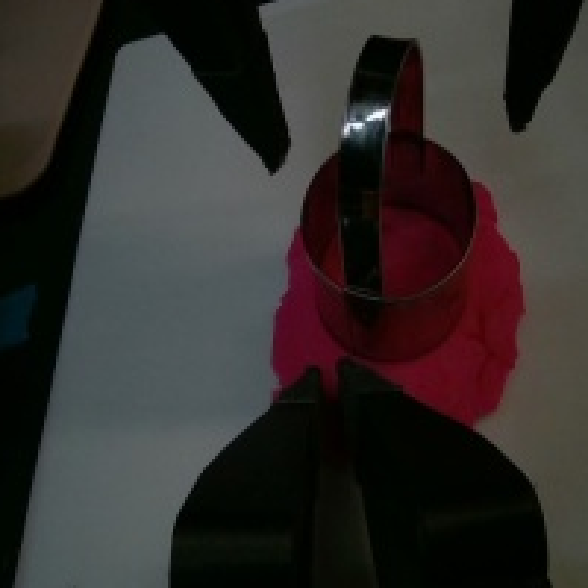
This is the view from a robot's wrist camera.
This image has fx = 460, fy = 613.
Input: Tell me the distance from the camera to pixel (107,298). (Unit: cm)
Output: 19.9
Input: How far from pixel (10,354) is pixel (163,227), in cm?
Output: 7.4
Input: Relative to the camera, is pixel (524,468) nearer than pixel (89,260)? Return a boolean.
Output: True
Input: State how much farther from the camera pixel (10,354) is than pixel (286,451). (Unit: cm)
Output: 10.7
